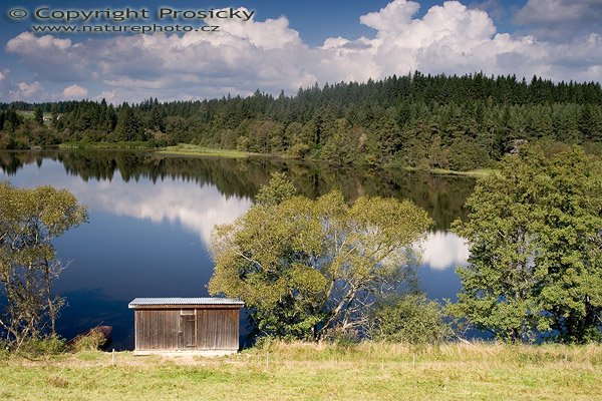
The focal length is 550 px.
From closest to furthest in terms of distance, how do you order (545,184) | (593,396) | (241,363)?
(593,396)
(241,363)
(545,184)

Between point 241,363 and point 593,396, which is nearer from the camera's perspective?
point 593,396

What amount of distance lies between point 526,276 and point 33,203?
94.0 feet

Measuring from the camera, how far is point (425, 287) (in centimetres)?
4441

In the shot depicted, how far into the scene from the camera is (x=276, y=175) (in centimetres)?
4603

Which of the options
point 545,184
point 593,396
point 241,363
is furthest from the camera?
point 545,184

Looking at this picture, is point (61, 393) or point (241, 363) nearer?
point (61, 393)

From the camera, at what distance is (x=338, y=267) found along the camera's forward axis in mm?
30828

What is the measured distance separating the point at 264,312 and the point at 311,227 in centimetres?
561

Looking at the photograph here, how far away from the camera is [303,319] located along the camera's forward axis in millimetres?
31500

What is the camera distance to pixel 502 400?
19750mm

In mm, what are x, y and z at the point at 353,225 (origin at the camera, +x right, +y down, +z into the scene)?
(3176, 1482, 32969)

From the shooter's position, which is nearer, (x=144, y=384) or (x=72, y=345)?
(x=144, y=384)

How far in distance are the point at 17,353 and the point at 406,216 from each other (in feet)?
71.6

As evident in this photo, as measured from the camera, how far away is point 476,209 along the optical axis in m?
33.2

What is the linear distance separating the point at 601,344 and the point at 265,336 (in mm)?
18526

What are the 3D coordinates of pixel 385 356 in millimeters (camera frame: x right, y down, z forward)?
(4211, 7749, 27156)

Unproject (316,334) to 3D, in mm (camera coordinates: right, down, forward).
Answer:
(922, 7939, 32406)

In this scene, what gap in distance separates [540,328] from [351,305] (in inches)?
557

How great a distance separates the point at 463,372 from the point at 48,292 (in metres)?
23.7

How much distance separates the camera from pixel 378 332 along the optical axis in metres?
31.9

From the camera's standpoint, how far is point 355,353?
90.3 feet

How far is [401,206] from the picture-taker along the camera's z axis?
3219 centimetres
